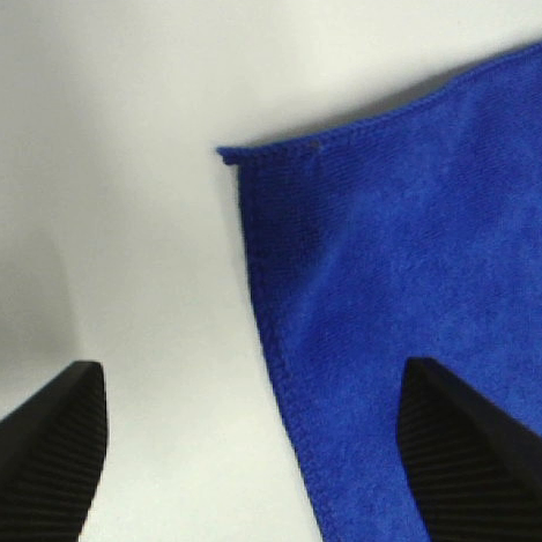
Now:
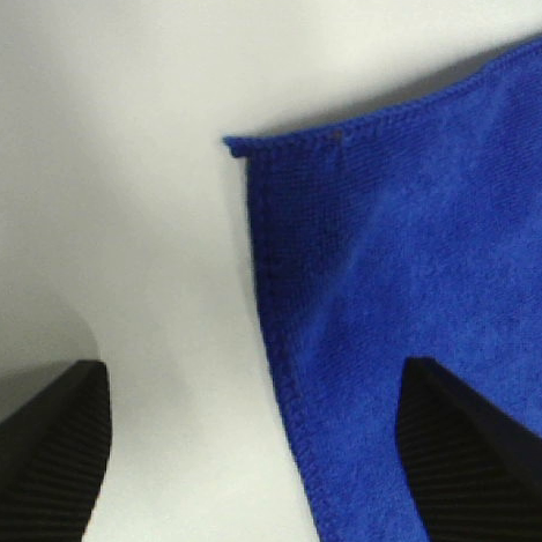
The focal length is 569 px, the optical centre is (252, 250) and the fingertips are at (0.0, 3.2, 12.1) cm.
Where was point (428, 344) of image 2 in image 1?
[409, 332]
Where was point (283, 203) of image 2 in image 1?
[269, 204]
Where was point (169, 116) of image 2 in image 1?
[170, 130]
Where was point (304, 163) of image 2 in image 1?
[286, 169]
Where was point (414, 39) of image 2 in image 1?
[383, 61]
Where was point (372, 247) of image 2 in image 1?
[353, 244]
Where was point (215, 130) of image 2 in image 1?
[209, 141]
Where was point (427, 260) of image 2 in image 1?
[405, 255]
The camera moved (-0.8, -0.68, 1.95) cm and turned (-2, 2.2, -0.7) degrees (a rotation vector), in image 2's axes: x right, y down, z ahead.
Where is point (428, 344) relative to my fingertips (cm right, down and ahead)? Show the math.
In image 1: (409, 332)
Lens distortion: small
Corrected for the turn = (409, 332) rotated by (2, -2.2, 0.7) degrees = (384, 313)
Parallax in x = 384 - 428 = -44 px
Pixels from centre = 384 - 252 = 132 px
Depth = (focal length * move right - pixels from centre * move ahead) / parallax = (569 * (-0.8) - 132 * 1.95) / (-44) = (-455.2 - 257.4) / (-44) = -712.6 / (-44) = 16.2 cm
Right of the camera = (x - centre x) * depth / focal length = (428 - 252) * 16.2 / 569 = 5.0 cm
Down from the camera = (y - centre y) * depth / focal length = (344 - 250) * 16.2 / 569 = 2.7 cm
Offset = (right, down, depth) - fingertips = (5.0, 2.7, 16.2) - (0.0, 3.2, 12.1) = (5.0, -0.5, 4.1) cm
Would the fingertips close on that exact spot? no
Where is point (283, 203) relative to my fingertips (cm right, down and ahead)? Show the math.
In image 1: (269, 204)
Lens distortion: small
Corrected for the turn = (269, 204) rotated by (2, -2.2, 0.7) degrees = (248, 184)
Parallax in x = 248 - 283 = -35 px
Pixels from centre = 248 - 252 = -4 px
Depth = (focal length * move right - pixels from centre * move ahead) / parallax = (569 * (-0.8) - (-4) * 1.95) / (-35) = (-455.2 - (-7.8)) / (-35) = -447.4 / (-35) = 12.8 cm
Right of the camera = (x - centre x) * depth / focal length = (283 - 252) * 12.8 / 569 = 0.7 cm
Down from the camera = (y - centre y) * depth / focal length = (203 - 250) * 12.8 / 569 = -1.1 cm
Offset = (right, down, depth) - fingertips = (0.7, -1.1, 12.8) - (0.0, 3.2, 12.1) = (0.7, -4.3, 0.7) cm
Would the fingertips close on that exact spot? no
